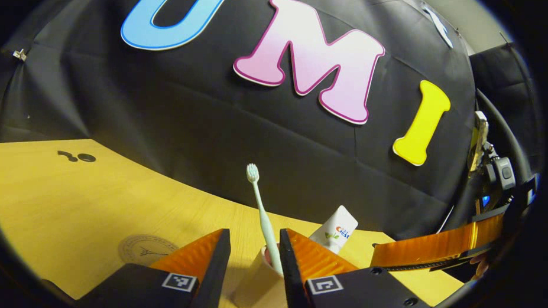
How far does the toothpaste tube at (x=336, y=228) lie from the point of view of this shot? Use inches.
7.2 in
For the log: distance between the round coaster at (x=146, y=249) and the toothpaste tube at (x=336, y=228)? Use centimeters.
25.3 cm
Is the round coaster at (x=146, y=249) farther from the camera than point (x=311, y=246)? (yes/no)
yes
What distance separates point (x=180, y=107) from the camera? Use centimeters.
39.4 cm
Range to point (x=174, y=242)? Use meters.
0.238 m
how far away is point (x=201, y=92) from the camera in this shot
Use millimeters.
385 mm
